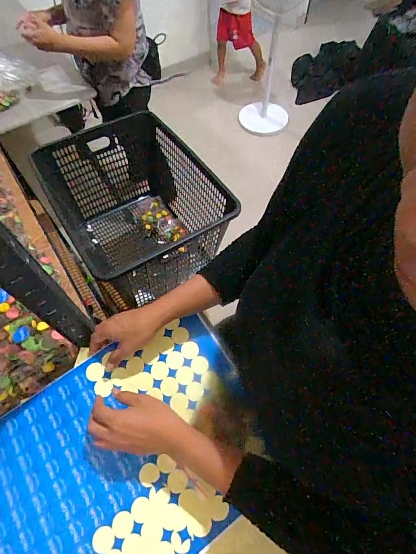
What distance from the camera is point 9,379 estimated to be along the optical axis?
0.538 m

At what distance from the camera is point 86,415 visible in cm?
51.7

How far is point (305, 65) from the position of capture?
89.63 inches

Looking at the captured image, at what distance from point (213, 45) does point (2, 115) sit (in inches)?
61.12

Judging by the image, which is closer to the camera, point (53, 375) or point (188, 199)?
point (53, 375)

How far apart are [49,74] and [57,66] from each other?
0.152ft

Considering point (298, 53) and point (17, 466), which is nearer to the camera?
point (17, 466)

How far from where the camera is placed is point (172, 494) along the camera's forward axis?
458 mm

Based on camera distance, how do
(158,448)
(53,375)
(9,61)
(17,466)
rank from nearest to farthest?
(158,448) → (17,466) → (53,375) → (9,61)

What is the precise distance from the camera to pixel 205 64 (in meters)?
2.115

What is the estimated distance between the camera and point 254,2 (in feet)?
5.835

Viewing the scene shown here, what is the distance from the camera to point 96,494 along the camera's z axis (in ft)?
1.517

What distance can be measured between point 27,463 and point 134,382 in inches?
7.43

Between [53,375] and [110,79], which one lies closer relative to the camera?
[53,375]

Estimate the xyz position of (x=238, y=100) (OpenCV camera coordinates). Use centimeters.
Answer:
(22.6, -128.9, 235.8)

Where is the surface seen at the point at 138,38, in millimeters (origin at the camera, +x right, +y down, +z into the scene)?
(-237, -817, 1106)

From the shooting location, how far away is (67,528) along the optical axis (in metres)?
0.444

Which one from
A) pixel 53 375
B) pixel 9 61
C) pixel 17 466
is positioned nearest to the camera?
pixel 17 466

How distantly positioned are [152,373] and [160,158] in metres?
0.880

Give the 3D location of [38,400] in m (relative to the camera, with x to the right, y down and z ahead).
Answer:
(-0.275, 0.201, 0.525)

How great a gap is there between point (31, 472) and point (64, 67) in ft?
3.935

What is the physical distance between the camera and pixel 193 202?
3.537 feet

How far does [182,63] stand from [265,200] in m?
1.082
